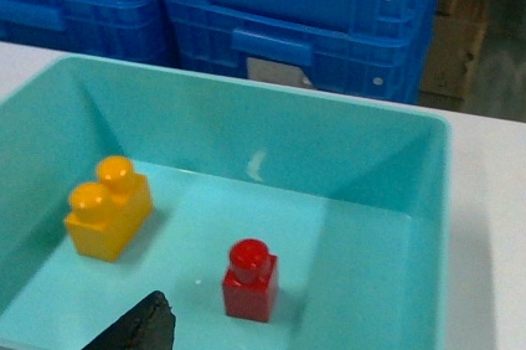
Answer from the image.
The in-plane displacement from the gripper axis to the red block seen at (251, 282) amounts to 0.063 m left and 0.150 m down.
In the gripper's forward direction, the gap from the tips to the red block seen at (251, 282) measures 0.172 m.
